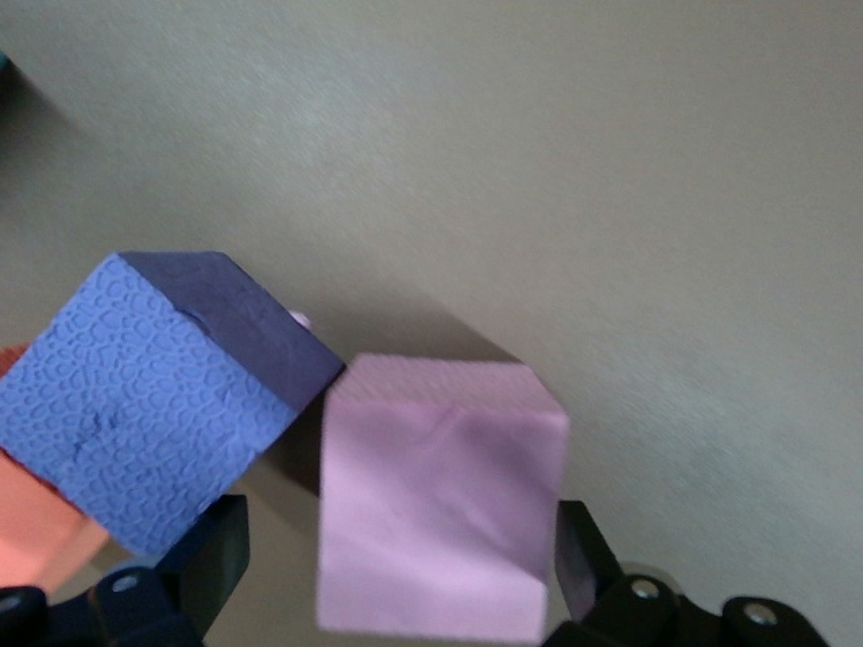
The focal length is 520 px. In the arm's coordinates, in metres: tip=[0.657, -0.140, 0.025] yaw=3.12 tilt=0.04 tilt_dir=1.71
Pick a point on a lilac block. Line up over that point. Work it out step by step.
Lilac block: at (440, 504)
Spot straight below the gripper: (402, 526)
Gap right in the picture ≈ 0.012 m
Gap up in the picture ≈ 0.022 m
Picture right, in the arm's axes = (cos(yaw), sin(yaw)) = (cos(3.12), sin(3.12)) = (-1.000, 0.022)
Picture up, in the arm's axes = (-sin(yaw), cos(yaw)) = (-0.022, -1.000)
Move = gap right × picture right + gap up × picture up = 0.012 × (-1.000, 0.022) + 0.022 × (-0.022, -1.000) = (-0.012, -0.022) m
Goal = tip + move = (0.657, -0.140) + (-0.012, -0.022) = (0.645, -0.162) m
Distance to move = √((-0.012)² + (-0.022)²) = 0.025 m
Lined up to begin with (within 0.02 m)? 0.025 ≥ 0.02, so no
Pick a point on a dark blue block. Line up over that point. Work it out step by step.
Dark blue block: at (150, 398)
Spot straight below the gripper: (402, 526)
Gap right in the picture ≈ -0.059 m
Gap up in the picture ≈ 0.051 m
Picture right, in the arm's axes = (cos(yaw), sin(yaw)) = (cos(3.12), sin(3.12)) = (-1.000, 0.022)
Picture up, in the arm's axes = (-sin(yaw), cos(yaw)) = (-0.022, -1.000)
Move = gap right × picture right + gap up × picture up = -0.059 × (-1.000, 0.022) + 0.051 × (-0.022, -1.000) = (0.058, -0.052) m
Goal = tip + move = (0.657, -0.140) + (0.058, -0.052) = (0.715, -0.192) m
Distance to move = √(0.058² + (-0.052)²) = 0.078 m
Lined up to begin with (within 0.02 m)? 0.078 ≥ 0.02, so no
